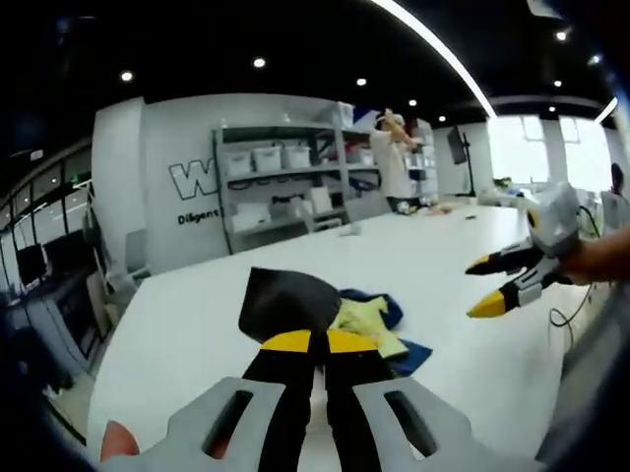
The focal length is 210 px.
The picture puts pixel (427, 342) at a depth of 28.2cm.
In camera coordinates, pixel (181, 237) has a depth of 213.4cm.
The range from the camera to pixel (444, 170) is 485.2cm.
